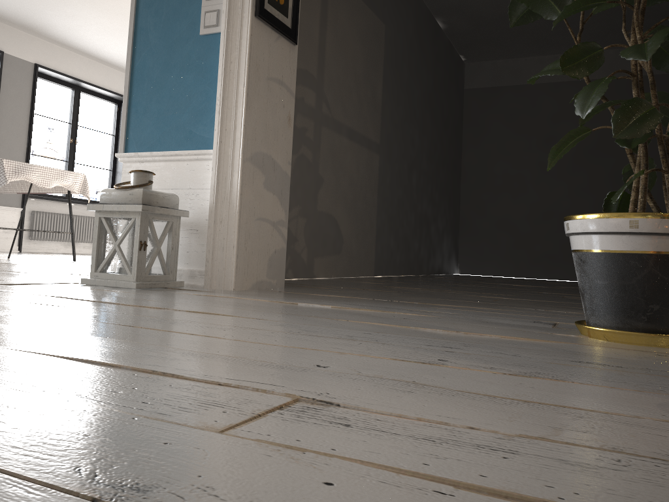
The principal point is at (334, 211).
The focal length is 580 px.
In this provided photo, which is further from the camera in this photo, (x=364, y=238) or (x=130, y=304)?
(x=364, y=238)

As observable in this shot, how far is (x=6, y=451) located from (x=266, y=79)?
7.50 ft

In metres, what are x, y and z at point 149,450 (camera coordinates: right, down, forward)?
(-0.15, 0.19, 0.47)

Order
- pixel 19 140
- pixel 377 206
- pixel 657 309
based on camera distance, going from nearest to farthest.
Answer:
pixel 657 309
pixel 377 206
pixel 19 140

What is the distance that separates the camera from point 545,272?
24.7ft

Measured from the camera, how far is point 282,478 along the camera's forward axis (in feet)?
1.39

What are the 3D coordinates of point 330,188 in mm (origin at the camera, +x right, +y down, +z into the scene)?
(-31, -168, 4239)

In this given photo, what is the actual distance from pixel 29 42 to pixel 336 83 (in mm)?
5765

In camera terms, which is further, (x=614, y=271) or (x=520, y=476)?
(x=614, y=271)

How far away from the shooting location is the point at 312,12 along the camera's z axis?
12.9ft

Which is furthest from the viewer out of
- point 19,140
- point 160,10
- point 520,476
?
point 19,140

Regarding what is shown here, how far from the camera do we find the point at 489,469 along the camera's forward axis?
0.46 m

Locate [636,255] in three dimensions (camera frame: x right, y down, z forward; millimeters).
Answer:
(678, 100, 1297)

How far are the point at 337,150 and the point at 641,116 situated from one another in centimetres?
309

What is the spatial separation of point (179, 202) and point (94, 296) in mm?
862

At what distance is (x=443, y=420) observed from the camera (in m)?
0.60

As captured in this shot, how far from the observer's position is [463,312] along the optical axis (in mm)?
1922

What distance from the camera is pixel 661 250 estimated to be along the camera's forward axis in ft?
4.19

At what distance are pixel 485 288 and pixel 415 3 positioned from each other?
3497 millimetres

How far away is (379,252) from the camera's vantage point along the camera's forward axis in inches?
204

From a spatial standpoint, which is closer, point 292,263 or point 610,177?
point 292,263

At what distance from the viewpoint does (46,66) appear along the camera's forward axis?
8.23m

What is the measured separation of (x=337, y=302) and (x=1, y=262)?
313 cm
